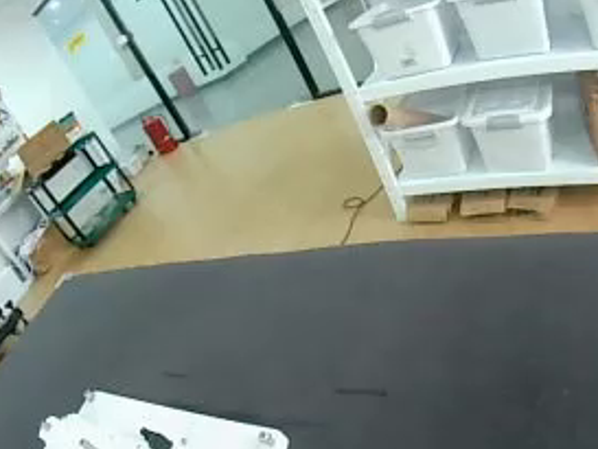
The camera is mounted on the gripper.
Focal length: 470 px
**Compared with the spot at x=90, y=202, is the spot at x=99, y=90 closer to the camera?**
No

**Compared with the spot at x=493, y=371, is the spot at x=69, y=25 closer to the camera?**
No

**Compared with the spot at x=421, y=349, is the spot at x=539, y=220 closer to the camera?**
No

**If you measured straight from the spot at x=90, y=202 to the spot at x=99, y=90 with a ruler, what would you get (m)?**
1.27 m

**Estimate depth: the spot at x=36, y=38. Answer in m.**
3.67 m

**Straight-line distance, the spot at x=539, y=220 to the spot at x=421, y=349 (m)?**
1.24 m

